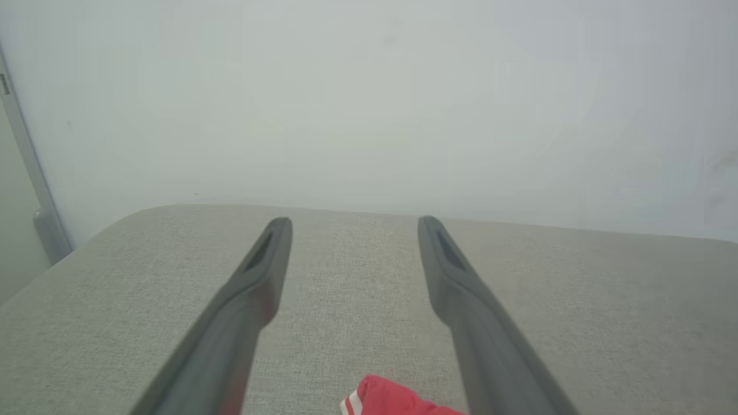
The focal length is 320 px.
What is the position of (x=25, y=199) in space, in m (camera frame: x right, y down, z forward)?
(-0.728, -0.016, 0.642)

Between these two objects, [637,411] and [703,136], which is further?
[703,136]

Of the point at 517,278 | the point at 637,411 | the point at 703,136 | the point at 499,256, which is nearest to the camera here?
the point at 637,411

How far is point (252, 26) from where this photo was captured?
0.54 metres

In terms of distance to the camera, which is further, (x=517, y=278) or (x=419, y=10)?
(x=419, y=10)

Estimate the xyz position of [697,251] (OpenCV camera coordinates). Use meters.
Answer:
(0.496, 0.067, 0.468)

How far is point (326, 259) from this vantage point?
380mm

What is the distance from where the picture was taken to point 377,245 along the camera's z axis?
0.42 meters

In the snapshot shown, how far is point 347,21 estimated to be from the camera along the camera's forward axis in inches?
20.94

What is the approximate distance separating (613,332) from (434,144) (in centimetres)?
41.4

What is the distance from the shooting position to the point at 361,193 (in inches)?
26.15

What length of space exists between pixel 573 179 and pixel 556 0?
0.33 meters

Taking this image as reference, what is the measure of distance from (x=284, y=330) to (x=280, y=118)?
434 mm

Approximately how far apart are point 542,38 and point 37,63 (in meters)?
0.92

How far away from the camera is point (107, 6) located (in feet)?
1.71

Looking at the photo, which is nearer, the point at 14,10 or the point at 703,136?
the point at 14,10

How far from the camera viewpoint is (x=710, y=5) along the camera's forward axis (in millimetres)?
518

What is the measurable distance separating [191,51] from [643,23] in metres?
0.79

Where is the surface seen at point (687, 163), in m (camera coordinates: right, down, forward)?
(0.653, -0.090, 0.636)

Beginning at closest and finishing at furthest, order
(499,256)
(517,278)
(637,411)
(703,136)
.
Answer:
(637,411) < (517,278) < (499,256) < (703,136)

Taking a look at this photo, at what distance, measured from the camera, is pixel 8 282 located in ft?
2.07

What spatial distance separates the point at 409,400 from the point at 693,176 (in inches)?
31.66

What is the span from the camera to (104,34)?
541 mm
